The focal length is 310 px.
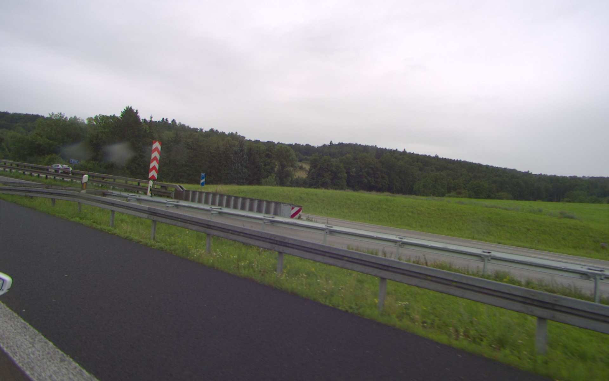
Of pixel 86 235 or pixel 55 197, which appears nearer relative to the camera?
pixel 86 235

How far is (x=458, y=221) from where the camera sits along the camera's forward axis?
28.4 metres

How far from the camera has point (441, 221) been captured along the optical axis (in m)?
28.5

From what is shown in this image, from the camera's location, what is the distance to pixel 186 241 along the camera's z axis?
7.49 m

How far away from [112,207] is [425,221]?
25.7 meters

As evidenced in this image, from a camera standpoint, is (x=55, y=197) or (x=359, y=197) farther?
(x=359, y=197)

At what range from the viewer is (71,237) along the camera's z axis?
22.8ft

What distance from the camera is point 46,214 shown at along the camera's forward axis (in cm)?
968

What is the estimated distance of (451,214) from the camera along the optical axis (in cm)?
2956

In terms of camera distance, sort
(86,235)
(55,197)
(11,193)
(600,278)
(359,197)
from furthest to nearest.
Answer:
(359,197), (11,193), (55,197), (86,235), (600,278)

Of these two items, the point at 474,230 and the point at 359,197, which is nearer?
the point at 474,230

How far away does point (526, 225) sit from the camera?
87.1 ft

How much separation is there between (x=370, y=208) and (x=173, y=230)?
2528cm

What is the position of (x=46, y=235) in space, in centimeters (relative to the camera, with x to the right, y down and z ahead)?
(-571, 77, 689)

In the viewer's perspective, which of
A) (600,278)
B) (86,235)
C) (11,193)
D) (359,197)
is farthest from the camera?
(359,197)

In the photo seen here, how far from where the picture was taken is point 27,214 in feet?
29.9

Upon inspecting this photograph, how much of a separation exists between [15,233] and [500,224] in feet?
101

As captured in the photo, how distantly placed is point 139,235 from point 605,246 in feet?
99.9

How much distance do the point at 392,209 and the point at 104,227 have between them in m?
27.1

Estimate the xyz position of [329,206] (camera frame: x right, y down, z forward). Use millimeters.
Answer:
(2477, 758, 33262)

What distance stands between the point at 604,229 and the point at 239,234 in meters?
32.0

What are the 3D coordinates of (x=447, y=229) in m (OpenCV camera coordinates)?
(12.18, 2.50, 26.88)

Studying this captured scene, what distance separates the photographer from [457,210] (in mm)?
30411
